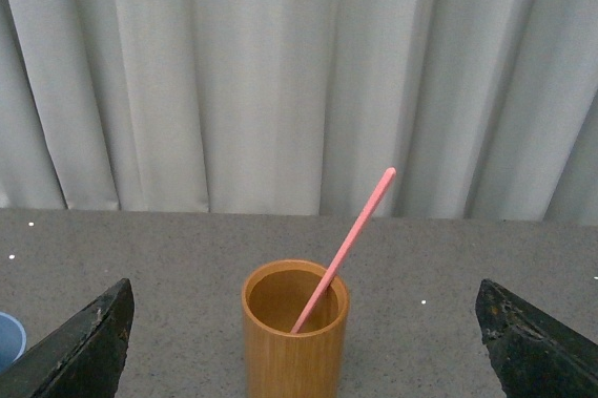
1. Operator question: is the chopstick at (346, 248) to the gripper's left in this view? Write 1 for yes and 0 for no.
0
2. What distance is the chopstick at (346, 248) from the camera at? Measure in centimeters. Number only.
32.2
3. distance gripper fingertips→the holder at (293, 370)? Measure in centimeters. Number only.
22.4
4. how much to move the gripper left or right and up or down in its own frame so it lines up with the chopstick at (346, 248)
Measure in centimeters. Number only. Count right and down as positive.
(5.6, 12.6)
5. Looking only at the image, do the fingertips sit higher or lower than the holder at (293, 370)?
higher
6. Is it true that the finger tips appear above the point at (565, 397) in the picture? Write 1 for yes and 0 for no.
1
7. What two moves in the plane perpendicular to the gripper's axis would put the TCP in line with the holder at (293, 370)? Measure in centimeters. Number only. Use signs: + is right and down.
(1.4, 18.8)
